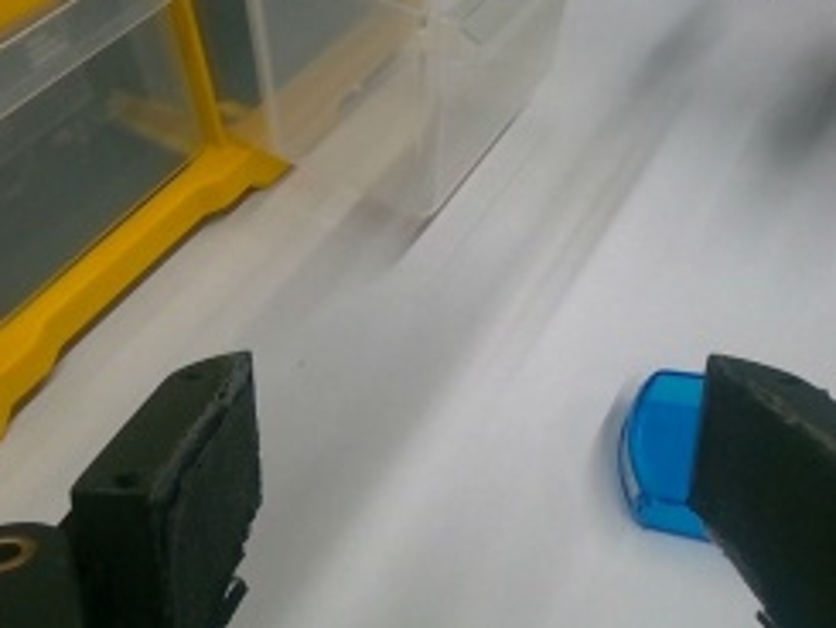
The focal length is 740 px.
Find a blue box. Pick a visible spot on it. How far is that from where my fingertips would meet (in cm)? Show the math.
Where the fingertips would meet: at (476, 407), depth ≈ 11.4 cm
Blue box: at (663, 452), depth ≈ 22.8 cm
Forward = object depth - fingertip depth = 22.8 - 11.4 = 11.4 cm
Right of the fingertips ≈ 6.7 cm
Down from the fingertips ≈ 2.1 cm
Total distance = √(forward² + right² + down²) = √(11.4² + 6.7² + 2.1²) = 13.4 cm
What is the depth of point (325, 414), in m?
0.252
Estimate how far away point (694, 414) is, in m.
0.234
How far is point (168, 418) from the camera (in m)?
0.083
